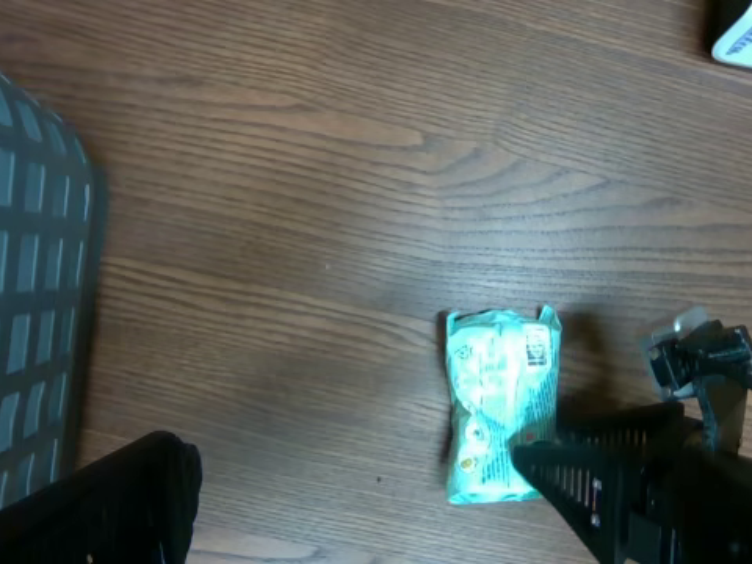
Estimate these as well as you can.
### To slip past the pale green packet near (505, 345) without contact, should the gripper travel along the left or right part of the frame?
left

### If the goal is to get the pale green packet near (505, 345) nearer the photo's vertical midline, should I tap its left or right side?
right

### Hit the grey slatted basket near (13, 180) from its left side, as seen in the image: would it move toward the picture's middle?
yes

